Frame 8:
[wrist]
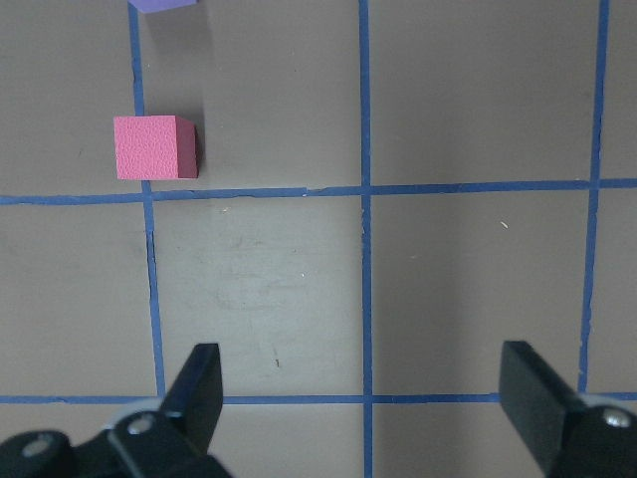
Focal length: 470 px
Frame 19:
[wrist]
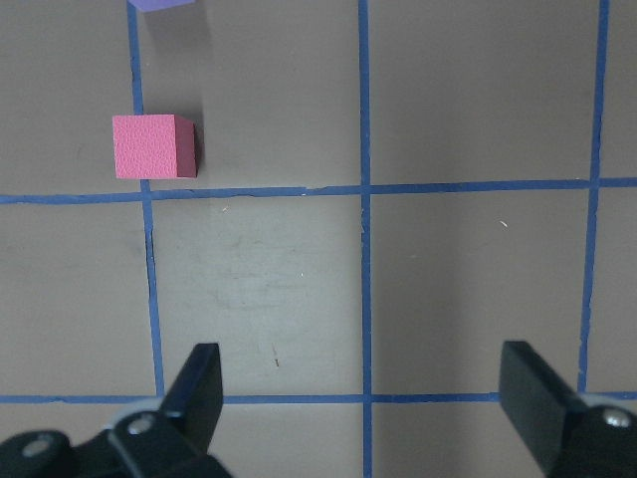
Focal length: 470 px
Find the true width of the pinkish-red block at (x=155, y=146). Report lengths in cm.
My estimate is 8.1 centimetres.

